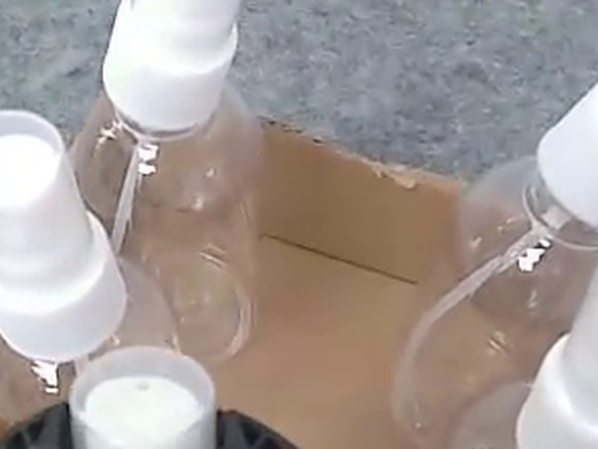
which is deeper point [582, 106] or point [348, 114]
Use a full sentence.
Given point [582, 106] and point [348, 114], the farther one from the lens is point [348, 114].

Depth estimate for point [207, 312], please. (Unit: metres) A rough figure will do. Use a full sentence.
The range from the camera to point [207, 312] is 0.25m.

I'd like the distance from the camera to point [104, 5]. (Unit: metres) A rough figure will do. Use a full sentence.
Point [104, 5] lies at roughly 0.34m from the camera.

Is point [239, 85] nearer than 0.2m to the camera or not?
no

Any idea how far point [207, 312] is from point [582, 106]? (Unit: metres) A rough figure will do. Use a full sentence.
Point [207, 312] and point [582, 106] sit about 0.12m from each other.

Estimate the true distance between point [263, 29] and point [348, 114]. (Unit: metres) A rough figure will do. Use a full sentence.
The Euclidean distance from point [263, 29] to point [348, 114] measures 0.05m.

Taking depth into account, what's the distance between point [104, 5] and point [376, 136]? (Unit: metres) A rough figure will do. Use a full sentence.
Measured in 3D, the distance from point [104, 5] to point [376, 136] is 0.11m.

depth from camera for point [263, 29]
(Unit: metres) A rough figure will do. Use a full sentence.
The range from the camera to point [263, 29] is 0.34m.

